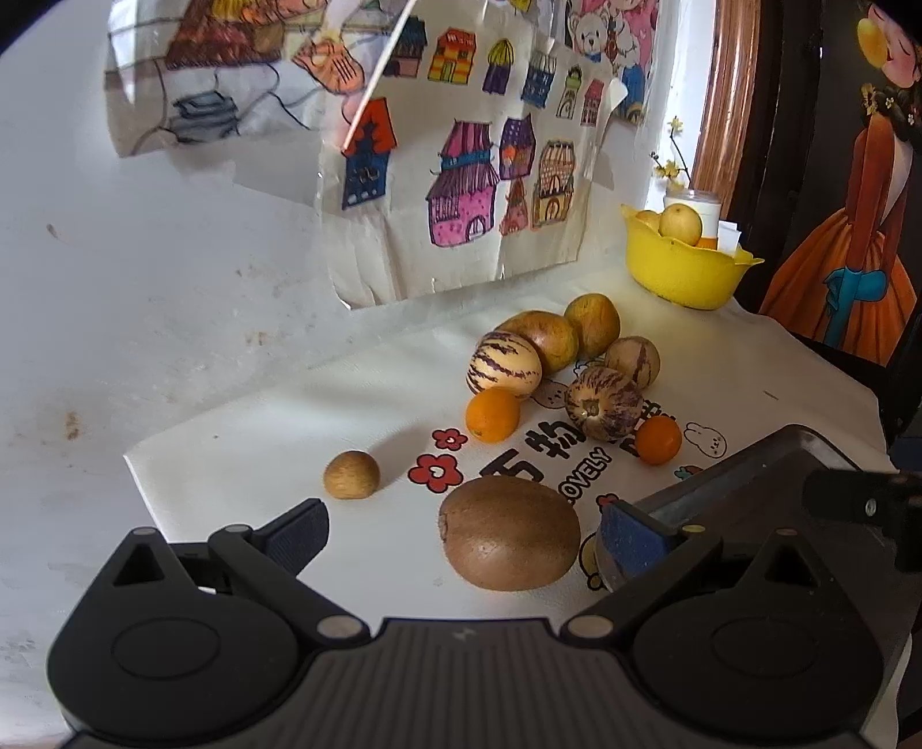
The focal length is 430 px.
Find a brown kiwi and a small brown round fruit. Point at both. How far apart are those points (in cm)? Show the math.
Brown kiwi: at (510, 533), depth ~ 17.0 cm
Small brown round fruit: at (352, 474), depth ~ 21.1 cm
Offset across the image ~ 7.8 cm
Depth offset = 21.1 - 17.0 = 4.1 cm
Distance = sqrt(offset across the image**2 + depth offset**2) = sqrt(7.8**2 + 4.1**2) = 8.8 cm
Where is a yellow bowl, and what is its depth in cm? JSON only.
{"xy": [686, 271], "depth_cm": 47.6}
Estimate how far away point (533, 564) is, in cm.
17.0
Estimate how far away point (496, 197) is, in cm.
36.0
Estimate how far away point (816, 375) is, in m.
0.439
